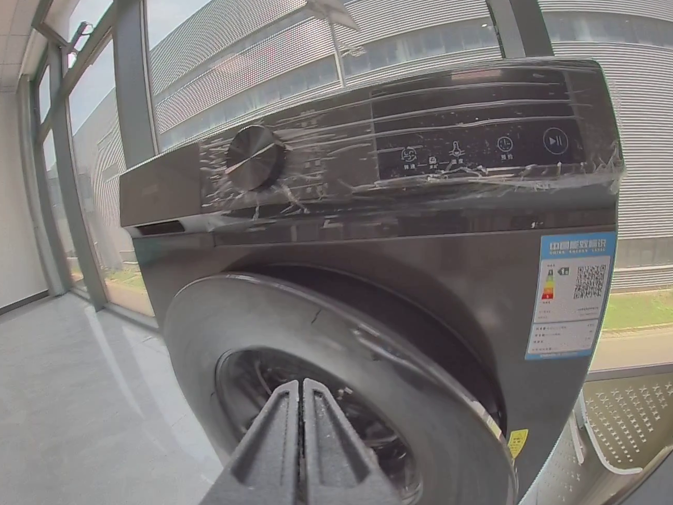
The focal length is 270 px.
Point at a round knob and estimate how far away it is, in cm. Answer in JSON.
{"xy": [255, 157], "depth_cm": 23.0}
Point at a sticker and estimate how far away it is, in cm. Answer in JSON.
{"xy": [518, 437], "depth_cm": 19.0}
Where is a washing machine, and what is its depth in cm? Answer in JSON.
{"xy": [407, 243], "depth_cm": 20.0}
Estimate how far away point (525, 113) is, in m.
0.139
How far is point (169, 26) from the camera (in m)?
1.030
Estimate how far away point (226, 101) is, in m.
0.952
